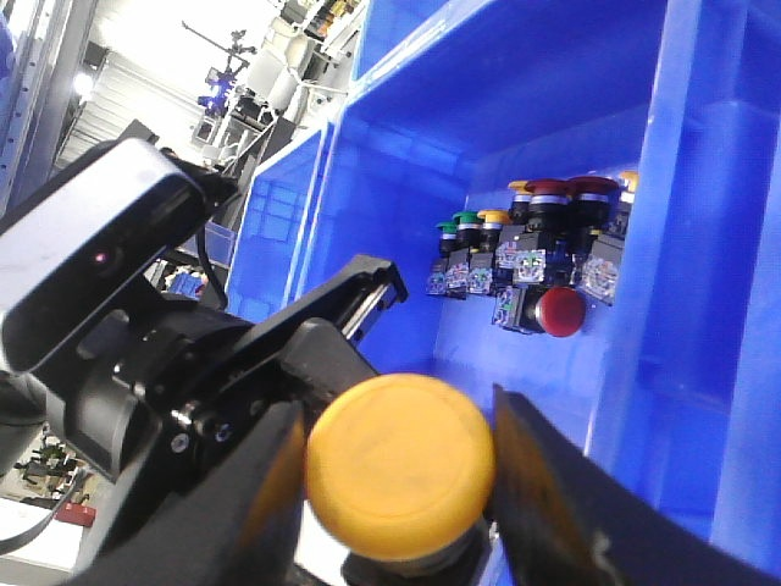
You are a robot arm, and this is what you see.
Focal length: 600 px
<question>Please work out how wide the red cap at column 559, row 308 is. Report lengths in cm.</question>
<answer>3.5 cm.</answer>
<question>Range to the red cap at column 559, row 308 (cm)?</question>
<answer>44.9 cm.</answer>
